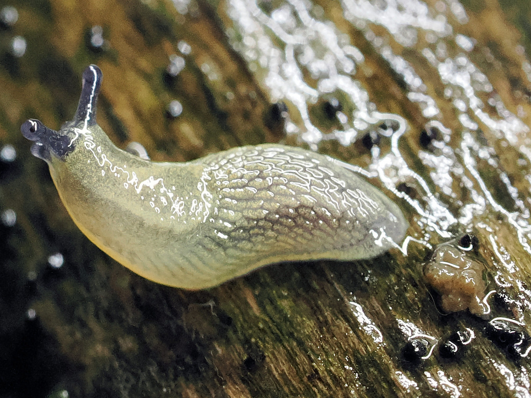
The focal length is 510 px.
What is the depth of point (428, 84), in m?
0.038
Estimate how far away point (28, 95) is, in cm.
3.4
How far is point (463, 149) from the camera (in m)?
0.036
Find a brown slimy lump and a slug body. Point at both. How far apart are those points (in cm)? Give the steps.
Brown slimy lump: pixel (456, 280), depth ≈ 3.2 cm
Slug body: pixel (210, 204), depth ≈ 3.0 cm
Gap across the image ≈ 1.6 cm
Depth gap = 3.2 - 3.0 = 0.2 cm
Straight-line distance = √(gap across the image² + depth gap²) = √(1.6² + 0.2²) = 1.6 cm
